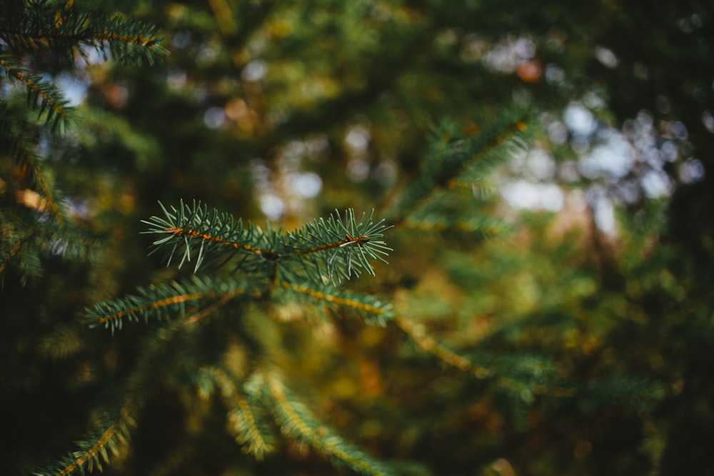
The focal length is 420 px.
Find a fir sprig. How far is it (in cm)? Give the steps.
Location: (270, 245)
Endpoints: (146, 232), (390, 249)
Apparent size = √((390 − 146)² + (249 − 232)²) = 245 px
Actual size ≈ 13.0 cm
Distance from the camera = focal length × actual size ÷ apparent size = 420 × 13.0 ÷ 245 = 22.3 cm
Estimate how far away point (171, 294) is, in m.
0.263
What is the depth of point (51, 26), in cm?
25.2
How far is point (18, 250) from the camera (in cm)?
27.3
